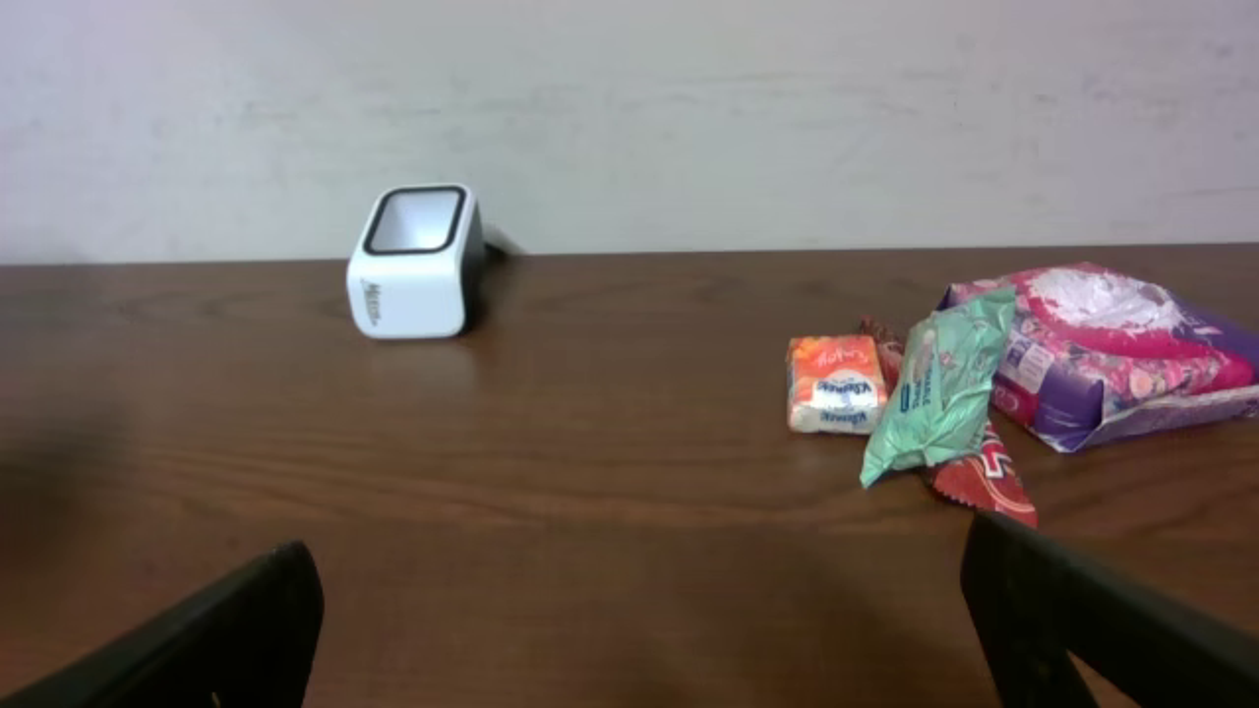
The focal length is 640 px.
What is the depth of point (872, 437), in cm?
33.8
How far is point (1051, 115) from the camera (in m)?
0.521
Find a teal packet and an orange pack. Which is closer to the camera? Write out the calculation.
Teal packet: at (929, 431), depth ~ 31.1 cm
Orange pack: at (837, 400), depth ~ 36.1 cm
Depths: 31.1 < 36.1
Closer to the camera: teal packet
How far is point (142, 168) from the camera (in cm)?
61.3
